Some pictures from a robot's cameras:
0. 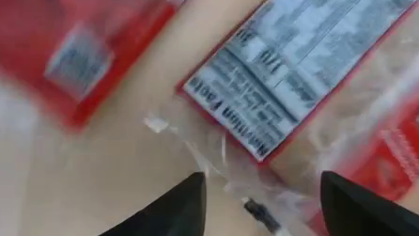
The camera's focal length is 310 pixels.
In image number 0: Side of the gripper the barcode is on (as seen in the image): left
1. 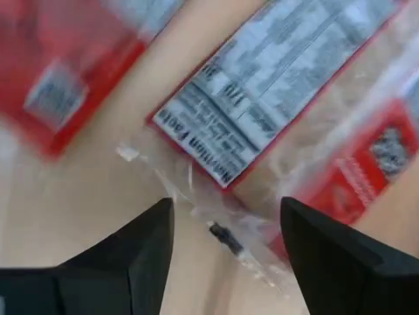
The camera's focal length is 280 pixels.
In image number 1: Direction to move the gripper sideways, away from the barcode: right.
